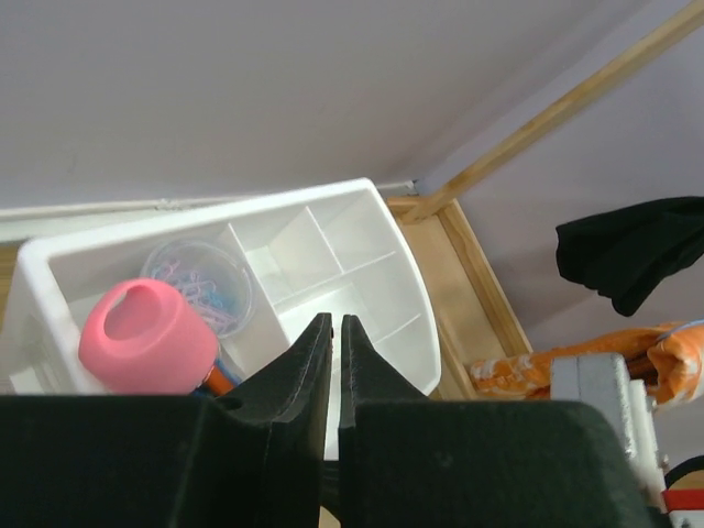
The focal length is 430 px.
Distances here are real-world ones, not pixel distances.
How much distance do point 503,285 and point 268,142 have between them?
1.814 feet

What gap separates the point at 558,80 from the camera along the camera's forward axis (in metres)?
0.709

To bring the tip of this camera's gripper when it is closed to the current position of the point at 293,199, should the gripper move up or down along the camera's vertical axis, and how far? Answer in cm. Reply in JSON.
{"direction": "up", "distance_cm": 6.5}

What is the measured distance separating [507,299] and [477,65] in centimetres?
45.7

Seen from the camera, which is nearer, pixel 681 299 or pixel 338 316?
pixel 338 316

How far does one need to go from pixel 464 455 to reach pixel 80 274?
219 millimetres

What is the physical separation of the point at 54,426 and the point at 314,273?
27.7 centimetres

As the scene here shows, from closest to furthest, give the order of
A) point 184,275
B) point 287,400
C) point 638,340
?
point 287,400 → point 184,275 → point 638,340

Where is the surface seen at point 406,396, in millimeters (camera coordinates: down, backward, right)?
(24, -80, 10)

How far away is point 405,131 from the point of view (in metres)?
0.667

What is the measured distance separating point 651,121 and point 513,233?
277 millimetres

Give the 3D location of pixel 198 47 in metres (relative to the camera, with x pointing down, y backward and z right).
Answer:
(-0.177, -0.341, -0.125)

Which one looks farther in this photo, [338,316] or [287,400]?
[338,316]

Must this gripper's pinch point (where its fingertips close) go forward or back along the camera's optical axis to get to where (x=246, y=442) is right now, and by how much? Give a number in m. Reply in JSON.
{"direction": "back", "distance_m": 0.105}

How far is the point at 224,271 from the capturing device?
0.242 meters

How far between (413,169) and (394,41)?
0.410m

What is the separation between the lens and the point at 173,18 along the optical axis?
12.07 inches

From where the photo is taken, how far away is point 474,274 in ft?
2.799

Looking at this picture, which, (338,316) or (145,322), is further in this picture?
(338,316)

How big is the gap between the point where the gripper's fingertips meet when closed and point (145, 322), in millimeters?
83

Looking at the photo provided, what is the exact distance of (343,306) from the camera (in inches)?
13.64

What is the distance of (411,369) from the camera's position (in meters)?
0.348

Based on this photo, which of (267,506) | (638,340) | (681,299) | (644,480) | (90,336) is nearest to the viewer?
(267,506)

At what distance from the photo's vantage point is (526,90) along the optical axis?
73.1 cm

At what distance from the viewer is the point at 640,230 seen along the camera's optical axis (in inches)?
20.41

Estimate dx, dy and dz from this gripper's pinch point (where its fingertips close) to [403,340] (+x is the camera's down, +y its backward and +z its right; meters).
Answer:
(0.039, -0.202, 0.046)

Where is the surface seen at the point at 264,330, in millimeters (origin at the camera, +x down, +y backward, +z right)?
(36, -254, -53)
